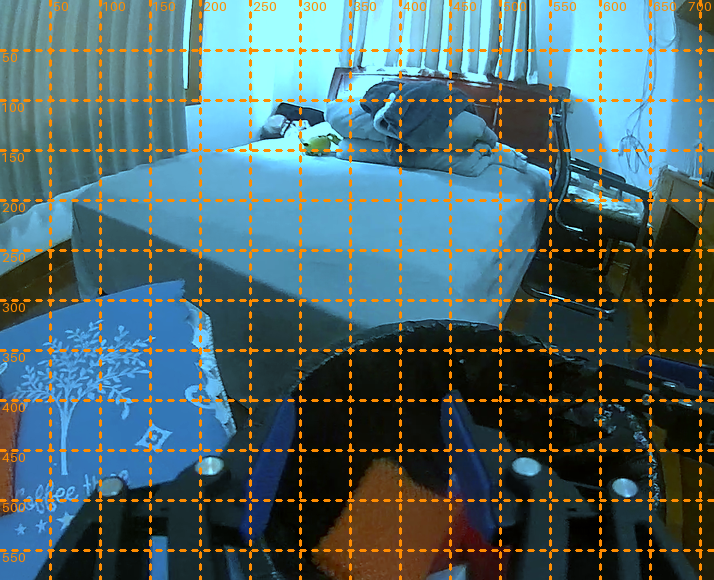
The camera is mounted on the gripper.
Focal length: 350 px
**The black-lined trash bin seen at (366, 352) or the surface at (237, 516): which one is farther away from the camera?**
black-lined trash bin seen at (366, 352)

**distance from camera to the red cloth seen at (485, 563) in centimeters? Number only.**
22.4

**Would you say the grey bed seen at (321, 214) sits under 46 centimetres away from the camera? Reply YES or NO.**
NO.

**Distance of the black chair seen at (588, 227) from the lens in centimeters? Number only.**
125.9

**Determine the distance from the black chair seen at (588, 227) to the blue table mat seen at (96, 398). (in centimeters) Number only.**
164.2

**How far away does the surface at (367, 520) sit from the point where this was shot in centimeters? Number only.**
23.3

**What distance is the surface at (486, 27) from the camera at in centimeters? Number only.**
173.0

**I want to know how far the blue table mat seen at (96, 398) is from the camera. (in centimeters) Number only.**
25.4

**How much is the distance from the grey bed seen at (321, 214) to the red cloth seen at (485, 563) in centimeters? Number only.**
75.4

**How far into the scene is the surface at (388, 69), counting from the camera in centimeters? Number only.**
227.7

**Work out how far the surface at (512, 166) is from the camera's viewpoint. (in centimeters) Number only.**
171.4

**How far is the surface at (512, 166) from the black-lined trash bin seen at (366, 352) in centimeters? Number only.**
179.0

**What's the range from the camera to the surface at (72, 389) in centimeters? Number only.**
25.8

